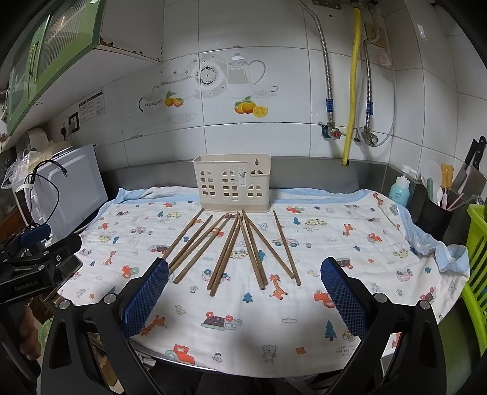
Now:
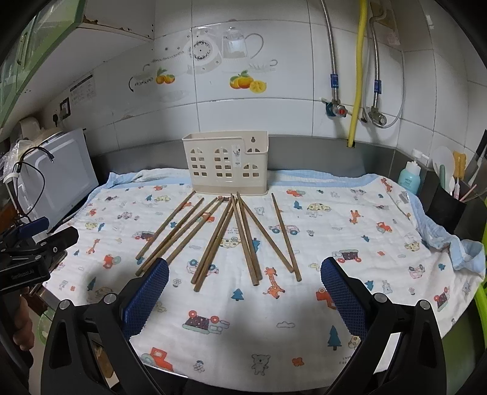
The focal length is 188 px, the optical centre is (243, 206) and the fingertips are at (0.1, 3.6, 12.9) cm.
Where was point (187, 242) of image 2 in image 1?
[200, 254]
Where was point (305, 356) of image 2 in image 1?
[307, 346]
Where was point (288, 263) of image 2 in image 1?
[289, 271]
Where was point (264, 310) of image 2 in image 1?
[270, 310]
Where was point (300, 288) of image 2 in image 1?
[300, 291]
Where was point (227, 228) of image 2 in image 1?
[236, 242]
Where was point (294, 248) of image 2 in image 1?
[294, 257]
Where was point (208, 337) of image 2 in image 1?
[224, 333]
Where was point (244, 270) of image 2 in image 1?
[252, 277]
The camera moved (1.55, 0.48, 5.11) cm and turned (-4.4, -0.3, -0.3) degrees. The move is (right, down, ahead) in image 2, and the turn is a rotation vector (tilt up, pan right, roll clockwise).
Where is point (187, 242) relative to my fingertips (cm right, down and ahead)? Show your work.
Match in image 1: (200, 254)
Lens distortion: small
With the camera's turn undone = (200, 254) rotated by (4.4, 0.3, 0.3) degrees = (202, 239)
Shift in x = 202 - 187 = 15 px
Pixels from centre = 202 - 243 = -41 px
Depth = (focal length * move right - pixels from centre * move ahead) / shift = (188 * 1.55 - (-41) * 5.11) / 15 = (291.4 - (-209.51)) / 15 = 500.91 / 15 = 33.4 cm
Right of the camera ~ -10.4 cm
Down from the camera ~ 6.6 cm
From the fingertips = (right, down, depth) - fingertips = (-10.4, 6.6, 33.4) - (0.1, 3.6, 12.9) = (-10.5, 3.0, 20.5) cm
Between the fingers? no
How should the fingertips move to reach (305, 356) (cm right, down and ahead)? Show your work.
Match in image 1: (307, 346)
Lens distortion: too large to triangulate
Depth by eye ~ 15.1 cm
Right of the camera ~ 7.0 cm
Down from the camera ~ 16.9 cm
From the fingertips = (right, down, depth) - fingertips = (7.0, 16.9, 15.1) - (0.1, 3.6, 12.9) = (6.9, 13.3, 2.2) cm
Between the fingers? no
